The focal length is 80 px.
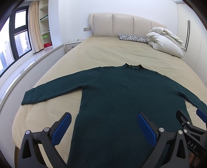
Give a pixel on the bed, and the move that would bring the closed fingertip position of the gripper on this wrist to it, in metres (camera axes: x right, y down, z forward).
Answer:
(116, 54), offset (0.104, -0.316, 0.460)

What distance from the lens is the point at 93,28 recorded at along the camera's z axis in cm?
143.9

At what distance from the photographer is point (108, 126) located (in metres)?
0.190

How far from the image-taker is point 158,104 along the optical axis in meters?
0.228

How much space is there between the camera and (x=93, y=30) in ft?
4.833

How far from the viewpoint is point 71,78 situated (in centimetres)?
34.1

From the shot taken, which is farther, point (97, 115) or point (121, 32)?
point (121, 32)

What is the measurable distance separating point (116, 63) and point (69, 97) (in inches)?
13.48

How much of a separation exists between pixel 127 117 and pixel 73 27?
2.186m

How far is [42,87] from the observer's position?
29.7cm

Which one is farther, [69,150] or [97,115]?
[97,115]

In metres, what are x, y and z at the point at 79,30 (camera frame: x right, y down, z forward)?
(-0.586, -1.468, 1.518)

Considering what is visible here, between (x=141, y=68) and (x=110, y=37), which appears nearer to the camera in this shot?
(x=141, y=68)

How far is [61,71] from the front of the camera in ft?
1.296

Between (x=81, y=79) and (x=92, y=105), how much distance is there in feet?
0.460

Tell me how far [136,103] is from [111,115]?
0.092m

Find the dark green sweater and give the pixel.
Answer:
(123, 103)

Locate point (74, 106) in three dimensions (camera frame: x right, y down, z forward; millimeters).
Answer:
(-91, 55, 241)

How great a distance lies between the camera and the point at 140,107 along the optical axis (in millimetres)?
227
